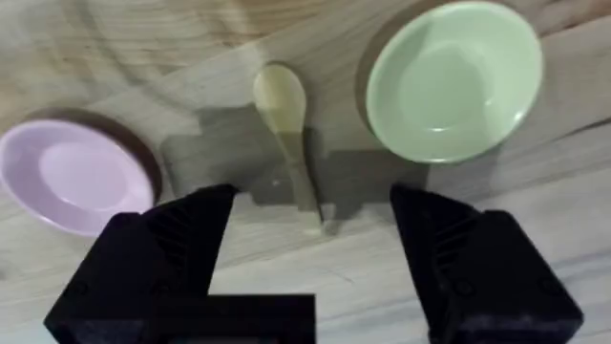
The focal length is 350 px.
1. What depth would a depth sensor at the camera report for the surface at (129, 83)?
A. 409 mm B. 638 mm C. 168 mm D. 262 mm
C
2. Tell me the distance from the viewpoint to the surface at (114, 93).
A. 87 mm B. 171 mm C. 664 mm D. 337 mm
B
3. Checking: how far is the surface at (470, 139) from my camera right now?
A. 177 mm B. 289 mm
A
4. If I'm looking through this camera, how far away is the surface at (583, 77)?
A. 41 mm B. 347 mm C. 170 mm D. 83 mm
C
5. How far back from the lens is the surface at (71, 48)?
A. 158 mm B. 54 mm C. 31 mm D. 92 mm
A
